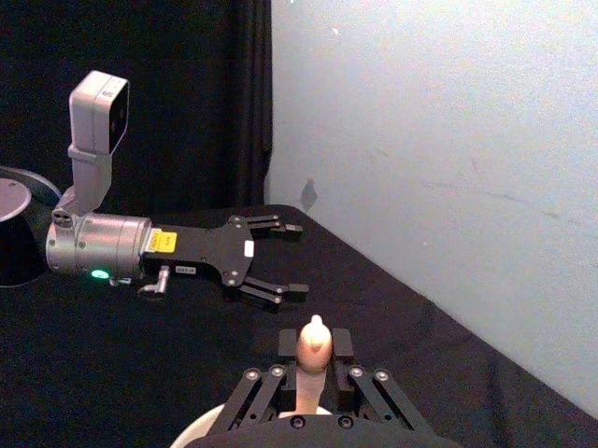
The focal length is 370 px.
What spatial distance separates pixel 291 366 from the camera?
14.0cm

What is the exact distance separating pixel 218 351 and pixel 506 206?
1.192ft

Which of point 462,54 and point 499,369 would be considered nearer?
point 499,369

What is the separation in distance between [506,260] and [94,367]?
460 mm

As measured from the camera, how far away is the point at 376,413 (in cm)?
11.4

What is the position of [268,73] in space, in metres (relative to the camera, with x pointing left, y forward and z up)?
(0.068, 0.875, 0.361)

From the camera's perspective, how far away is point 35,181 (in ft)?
1.07

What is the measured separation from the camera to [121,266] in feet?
1.02

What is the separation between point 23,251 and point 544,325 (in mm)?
505

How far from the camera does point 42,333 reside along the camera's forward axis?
1.328 ft

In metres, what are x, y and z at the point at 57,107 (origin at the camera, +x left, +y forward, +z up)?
(0.497, 0.757, 0.242)

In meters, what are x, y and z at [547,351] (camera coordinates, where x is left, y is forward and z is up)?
(-0.268, 0.391, -0.137)

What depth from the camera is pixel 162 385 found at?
1.170 ft

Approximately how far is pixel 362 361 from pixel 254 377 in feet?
1.02

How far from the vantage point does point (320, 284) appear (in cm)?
55.2

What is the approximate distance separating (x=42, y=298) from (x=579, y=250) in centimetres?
61.3

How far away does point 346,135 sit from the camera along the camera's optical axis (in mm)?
659

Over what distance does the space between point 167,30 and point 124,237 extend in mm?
663

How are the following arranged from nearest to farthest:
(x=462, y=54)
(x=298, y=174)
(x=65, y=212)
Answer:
(x=65, y=212) → (x=462, y=54) → (x=298, y=174)

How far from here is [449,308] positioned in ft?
1.64

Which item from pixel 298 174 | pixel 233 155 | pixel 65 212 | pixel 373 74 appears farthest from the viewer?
pixel 233 155

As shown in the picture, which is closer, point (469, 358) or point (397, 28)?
point (469, 358)

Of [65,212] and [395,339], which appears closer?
[65,212]
